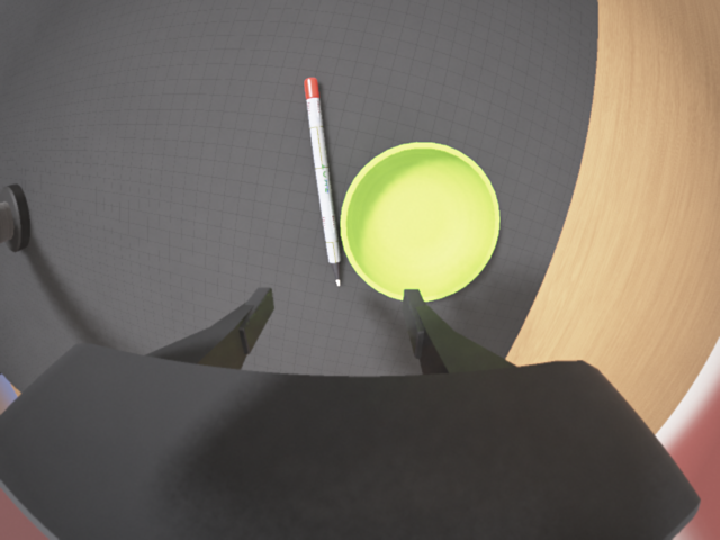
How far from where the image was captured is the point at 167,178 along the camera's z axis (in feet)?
0.606

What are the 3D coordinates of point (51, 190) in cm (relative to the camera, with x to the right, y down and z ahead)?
(-33.8, -8.7, 17.8)

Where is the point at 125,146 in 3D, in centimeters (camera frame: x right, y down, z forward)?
(-19.8, -10.4, 17.2)

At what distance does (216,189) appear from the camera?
190mm

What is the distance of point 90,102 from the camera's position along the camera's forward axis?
0.152 meters

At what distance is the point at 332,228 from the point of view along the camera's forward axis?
193 millimetres

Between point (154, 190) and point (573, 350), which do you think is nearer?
point (154, 190)

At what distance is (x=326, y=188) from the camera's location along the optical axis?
0.184 m

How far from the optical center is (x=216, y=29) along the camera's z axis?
14.4cm

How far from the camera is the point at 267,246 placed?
0.206 m

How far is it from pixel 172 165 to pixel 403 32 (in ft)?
0.641

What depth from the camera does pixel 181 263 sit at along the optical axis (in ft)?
0.689

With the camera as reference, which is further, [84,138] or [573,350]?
[573,350]

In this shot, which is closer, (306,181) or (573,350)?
(306,181)

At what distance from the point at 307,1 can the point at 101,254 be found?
28.7 cm

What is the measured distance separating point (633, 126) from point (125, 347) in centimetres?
185.2

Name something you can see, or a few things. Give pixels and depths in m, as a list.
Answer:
- pen (323,174): 0.180 m
- bowl (420,221): 0.196 m

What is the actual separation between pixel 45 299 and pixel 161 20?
37.5 centimetres
